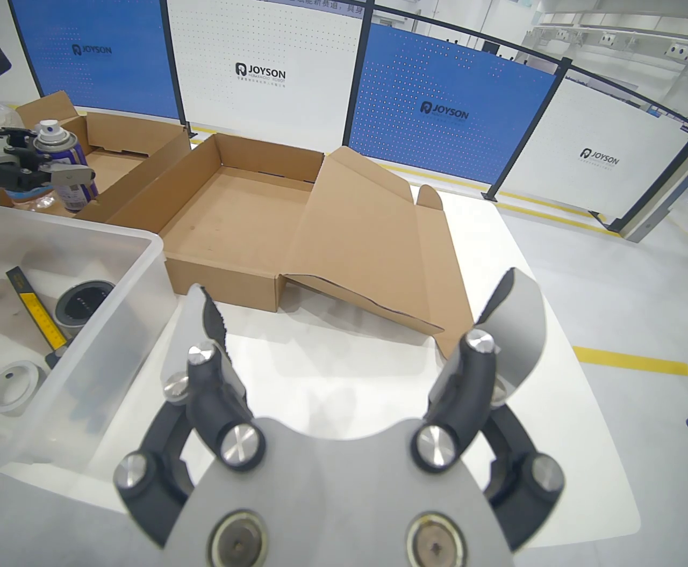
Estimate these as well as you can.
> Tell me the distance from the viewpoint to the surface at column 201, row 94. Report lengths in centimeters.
215.0 centimeters, roughly.
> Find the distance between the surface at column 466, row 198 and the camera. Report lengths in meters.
Roughly 0.595 meters.
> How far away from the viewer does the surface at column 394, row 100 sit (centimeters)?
203.4 centimeters from the camera.
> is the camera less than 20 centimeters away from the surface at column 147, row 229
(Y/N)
N.
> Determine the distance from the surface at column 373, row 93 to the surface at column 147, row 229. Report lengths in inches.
I get 88.0 inches.
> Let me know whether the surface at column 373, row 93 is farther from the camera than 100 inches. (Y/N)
N.
